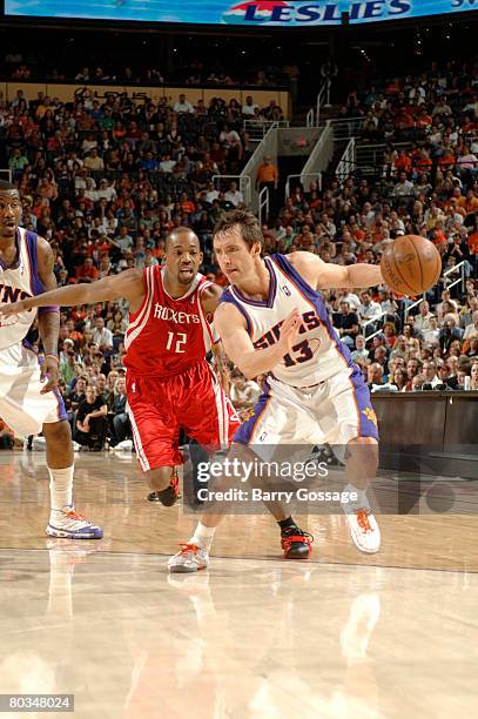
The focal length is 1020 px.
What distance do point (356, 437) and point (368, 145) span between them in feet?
51.0

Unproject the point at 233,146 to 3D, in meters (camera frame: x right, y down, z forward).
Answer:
(-0.11, -4.12, 19.61)

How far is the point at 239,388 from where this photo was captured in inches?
409

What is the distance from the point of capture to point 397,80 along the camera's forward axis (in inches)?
821

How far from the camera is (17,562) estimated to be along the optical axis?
15.1 ft

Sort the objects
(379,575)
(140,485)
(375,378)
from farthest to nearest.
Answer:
(375,378) > (140,485) > (379,575)

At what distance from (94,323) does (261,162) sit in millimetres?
7314

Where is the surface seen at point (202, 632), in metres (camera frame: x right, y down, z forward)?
(-0.12, 0.87, 3.22)

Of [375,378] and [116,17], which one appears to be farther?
[116,17]

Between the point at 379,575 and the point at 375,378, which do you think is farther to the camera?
the point at 375,378

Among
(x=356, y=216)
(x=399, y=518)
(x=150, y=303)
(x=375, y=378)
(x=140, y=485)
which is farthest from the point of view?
(x=356, y=216)

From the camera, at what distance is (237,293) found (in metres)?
4.46

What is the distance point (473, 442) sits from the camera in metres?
8.45

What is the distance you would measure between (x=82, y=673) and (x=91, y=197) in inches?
603

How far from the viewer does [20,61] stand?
21.5 metres

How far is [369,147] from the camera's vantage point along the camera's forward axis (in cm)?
1919

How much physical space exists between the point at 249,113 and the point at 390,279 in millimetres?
17292

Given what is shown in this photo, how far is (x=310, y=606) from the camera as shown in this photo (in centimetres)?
361

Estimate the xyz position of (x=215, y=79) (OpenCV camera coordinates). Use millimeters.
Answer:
(-503, -6002, 21750)

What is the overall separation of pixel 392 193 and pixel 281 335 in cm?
1335

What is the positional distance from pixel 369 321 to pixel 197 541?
818 cm

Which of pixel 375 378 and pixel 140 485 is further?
pixel 375 378

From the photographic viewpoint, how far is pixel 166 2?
65.5 ft
